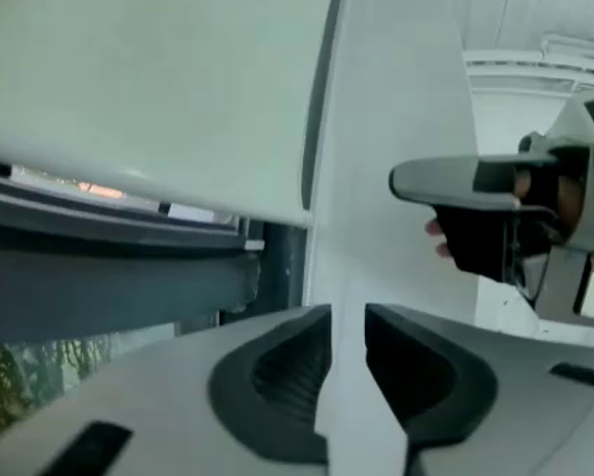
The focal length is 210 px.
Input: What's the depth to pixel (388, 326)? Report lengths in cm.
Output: ~8.5cm
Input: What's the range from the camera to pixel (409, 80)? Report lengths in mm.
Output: ~232mm
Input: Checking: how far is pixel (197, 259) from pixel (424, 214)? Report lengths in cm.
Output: ~26.2cm
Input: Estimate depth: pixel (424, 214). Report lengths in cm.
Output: ~22.6cm
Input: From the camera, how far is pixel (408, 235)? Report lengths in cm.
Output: ~23.9cm
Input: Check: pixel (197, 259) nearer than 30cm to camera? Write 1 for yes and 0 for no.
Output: 1
